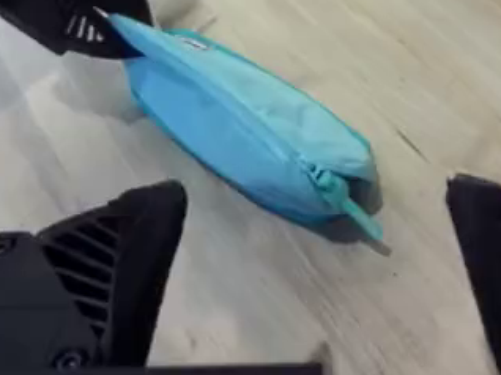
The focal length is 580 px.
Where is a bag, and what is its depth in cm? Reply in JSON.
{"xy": [273, 142], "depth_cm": 36.1}
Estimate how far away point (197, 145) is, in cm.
42.3
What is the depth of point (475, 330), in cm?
36.8
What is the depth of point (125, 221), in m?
0.16
